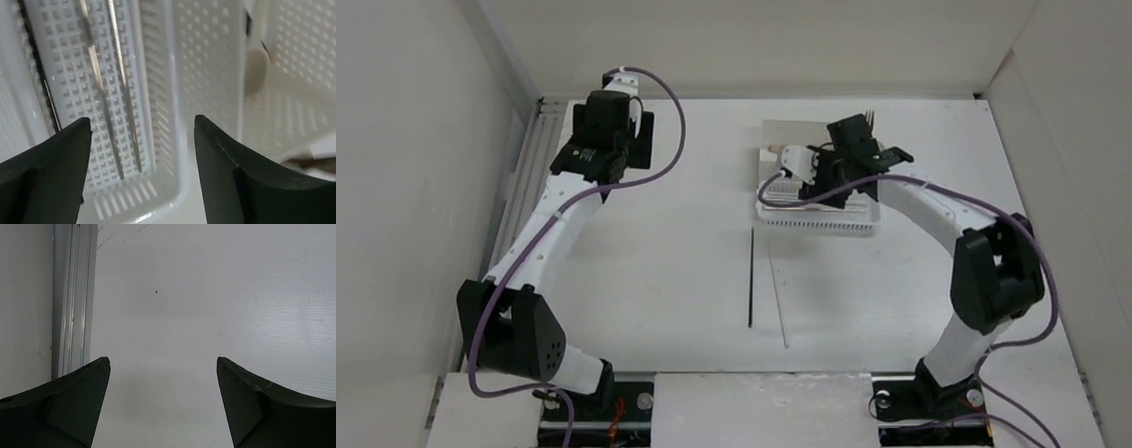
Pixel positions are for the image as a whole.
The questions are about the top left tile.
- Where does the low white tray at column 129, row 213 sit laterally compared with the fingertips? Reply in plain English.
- Laterally, the low white tray at column 129, row 213 lies away from the gripper tips by 0.6 inches to the left.
